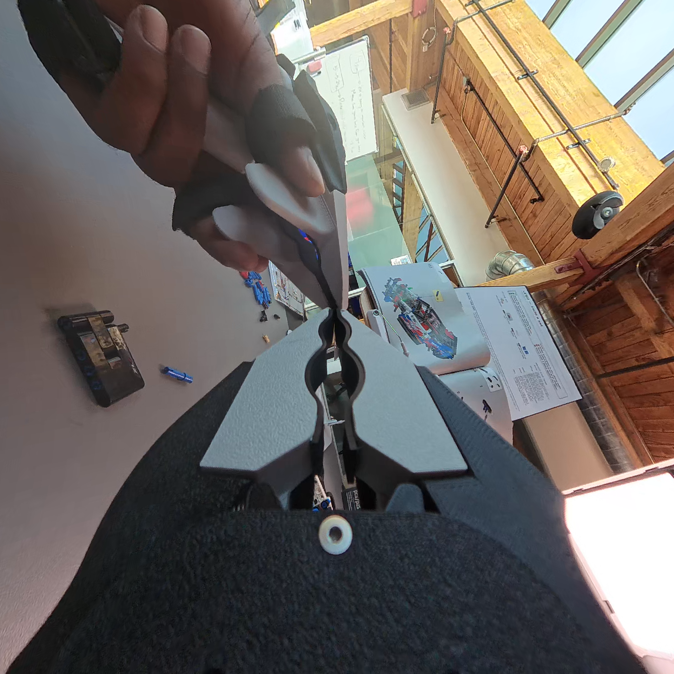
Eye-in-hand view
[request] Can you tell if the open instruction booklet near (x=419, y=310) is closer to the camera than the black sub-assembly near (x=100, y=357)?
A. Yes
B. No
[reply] B.
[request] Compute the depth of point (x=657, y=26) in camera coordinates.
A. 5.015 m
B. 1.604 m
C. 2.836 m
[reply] C.
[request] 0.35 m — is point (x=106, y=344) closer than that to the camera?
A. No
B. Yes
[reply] B.
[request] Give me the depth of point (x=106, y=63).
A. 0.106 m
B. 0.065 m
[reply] A.
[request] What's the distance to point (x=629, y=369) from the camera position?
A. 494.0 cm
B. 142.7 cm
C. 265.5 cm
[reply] C.
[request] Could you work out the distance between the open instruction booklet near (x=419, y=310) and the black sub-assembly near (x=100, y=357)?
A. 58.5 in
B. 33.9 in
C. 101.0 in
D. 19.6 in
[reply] D.
